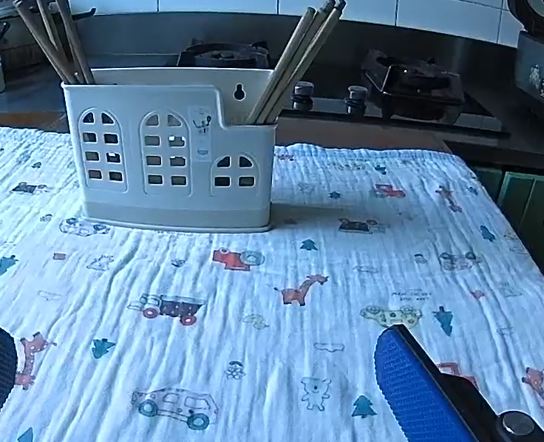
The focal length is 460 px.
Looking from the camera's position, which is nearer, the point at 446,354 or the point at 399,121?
the point at 446,354

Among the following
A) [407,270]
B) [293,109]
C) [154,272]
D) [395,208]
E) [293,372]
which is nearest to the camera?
[293,372]

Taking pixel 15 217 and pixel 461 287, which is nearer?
pixel 461 287

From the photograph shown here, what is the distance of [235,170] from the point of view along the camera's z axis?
40.8cm

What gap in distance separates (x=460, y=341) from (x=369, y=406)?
0.335 feet

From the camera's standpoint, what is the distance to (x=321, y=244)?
0.433 meters

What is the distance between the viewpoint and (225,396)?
0.901 ft

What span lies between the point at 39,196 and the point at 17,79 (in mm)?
687

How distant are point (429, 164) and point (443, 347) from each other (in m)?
0.351

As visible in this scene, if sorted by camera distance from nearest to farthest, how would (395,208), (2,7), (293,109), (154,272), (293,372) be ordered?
(293,372)
(154,272)
(395,208)
(293,109)
(2,7)

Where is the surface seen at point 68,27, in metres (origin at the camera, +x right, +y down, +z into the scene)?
(-0.163, -0.160, 0.323)

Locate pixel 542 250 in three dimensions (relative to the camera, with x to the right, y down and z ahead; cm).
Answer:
(57.9, 6.5, 84.1)

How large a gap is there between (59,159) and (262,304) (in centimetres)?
37.2

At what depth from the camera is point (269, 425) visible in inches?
10.19

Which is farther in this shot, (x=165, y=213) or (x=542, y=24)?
(x=542, y=24)

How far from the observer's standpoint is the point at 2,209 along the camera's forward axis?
0.440 m

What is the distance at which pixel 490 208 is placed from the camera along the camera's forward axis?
520mm

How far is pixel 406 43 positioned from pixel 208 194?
0.974 meters

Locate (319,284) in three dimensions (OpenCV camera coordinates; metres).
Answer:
(0.040, 0.052, 0.375)

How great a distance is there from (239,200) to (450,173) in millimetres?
328

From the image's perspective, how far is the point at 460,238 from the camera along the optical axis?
1.515 ft

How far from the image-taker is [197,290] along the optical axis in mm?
358

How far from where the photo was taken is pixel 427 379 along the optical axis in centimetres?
9.0
